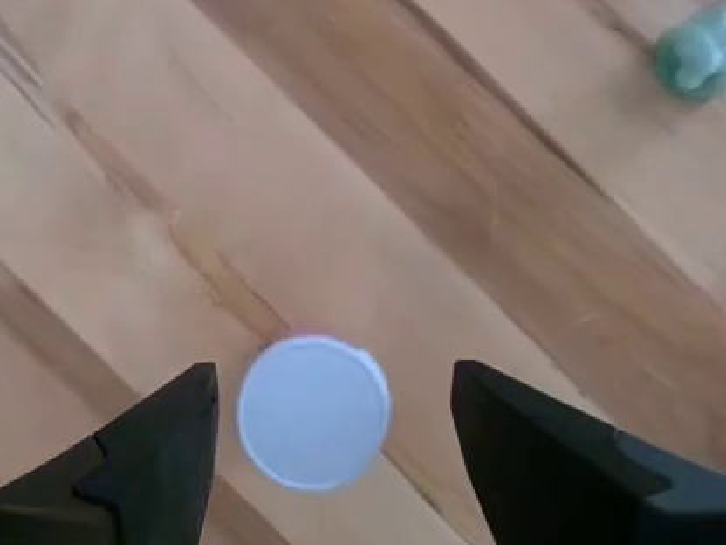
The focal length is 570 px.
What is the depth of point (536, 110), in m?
0.158
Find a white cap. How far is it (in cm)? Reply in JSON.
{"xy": [316, 399], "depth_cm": 9.5}
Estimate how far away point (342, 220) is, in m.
0.158
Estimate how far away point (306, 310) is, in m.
0.159
